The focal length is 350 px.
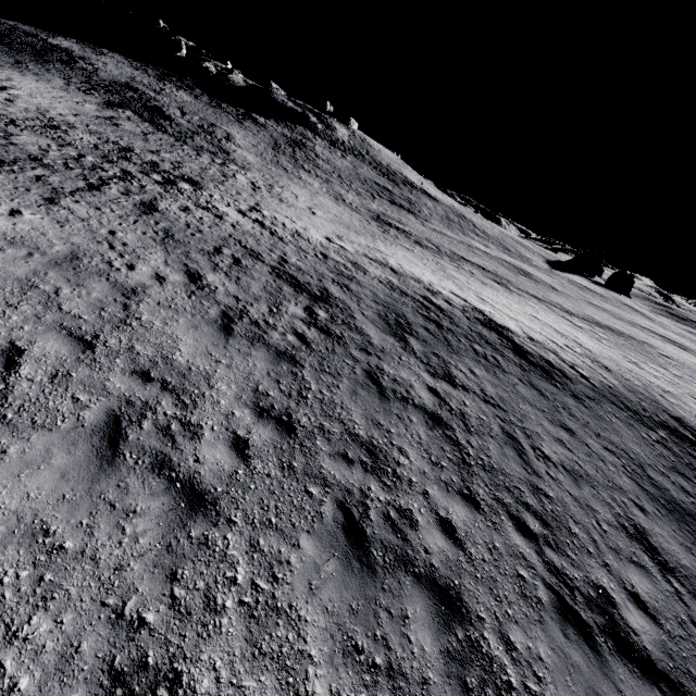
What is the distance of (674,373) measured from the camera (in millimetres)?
22734

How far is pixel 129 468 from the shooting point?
16.9 ft

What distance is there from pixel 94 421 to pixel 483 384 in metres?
10.4

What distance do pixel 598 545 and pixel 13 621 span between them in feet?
32.2

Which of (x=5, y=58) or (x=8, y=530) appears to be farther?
(x=5, y=58)

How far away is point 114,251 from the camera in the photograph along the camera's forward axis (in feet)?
32.1

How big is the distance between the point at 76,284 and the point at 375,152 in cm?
8014

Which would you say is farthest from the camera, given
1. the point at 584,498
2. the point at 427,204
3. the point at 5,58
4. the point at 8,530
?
the point at 427,204

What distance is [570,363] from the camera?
16.2 meters

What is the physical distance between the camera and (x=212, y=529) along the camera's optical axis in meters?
4.93

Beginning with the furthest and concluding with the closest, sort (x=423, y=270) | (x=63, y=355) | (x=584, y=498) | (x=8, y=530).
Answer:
(x=423, y=270) > (x=584, y=498) > (x=63, y=355) > (x=8, y=530)

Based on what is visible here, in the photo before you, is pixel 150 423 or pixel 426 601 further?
pixel 150 423

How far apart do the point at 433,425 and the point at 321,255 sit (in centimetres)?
1110

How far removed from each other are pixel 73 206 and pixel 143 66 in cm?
6027

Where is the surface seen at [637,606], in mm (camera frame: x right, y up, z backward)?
(5563, -4958, -6680)

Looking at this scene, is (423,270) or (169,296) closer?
(169,296)

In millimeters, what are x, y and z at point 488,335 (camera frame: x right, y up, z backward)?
(6285, 558, -15531)

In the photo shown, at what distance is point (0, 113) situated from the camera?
18.6m

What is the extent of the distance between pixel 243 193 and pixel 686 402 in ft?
92.1

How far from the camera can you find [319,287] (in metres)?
13.1

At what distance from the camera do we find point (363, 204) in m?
40.6

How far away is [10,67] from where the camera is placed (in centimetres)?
3005

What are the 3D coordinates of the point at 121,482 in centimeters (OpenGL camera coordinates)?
(-322, -191, -495)
